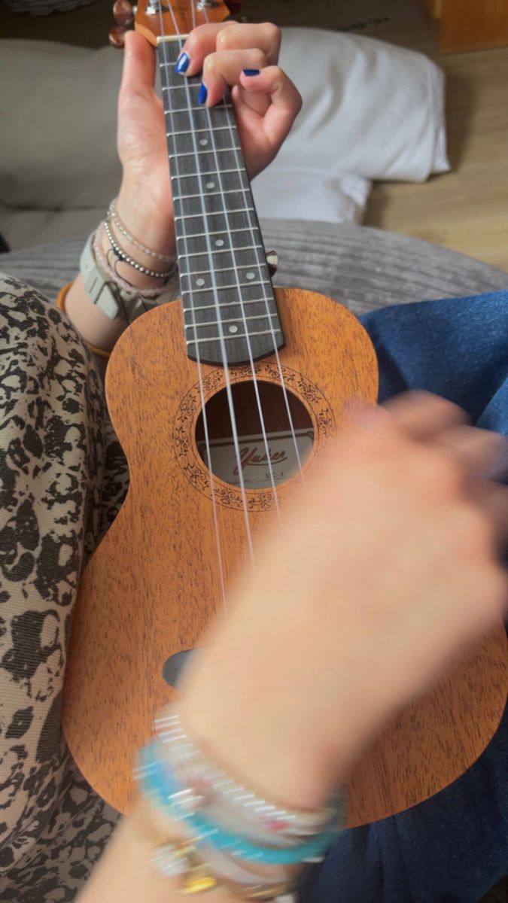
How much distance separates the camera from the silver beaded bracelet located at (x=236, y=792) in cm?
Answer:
About 36.1 cm.
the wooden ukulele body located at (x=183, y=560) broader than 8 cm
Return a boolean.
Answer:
True
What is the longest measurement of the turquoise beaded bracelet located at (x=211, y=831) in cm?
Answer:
About 6.9 cm.
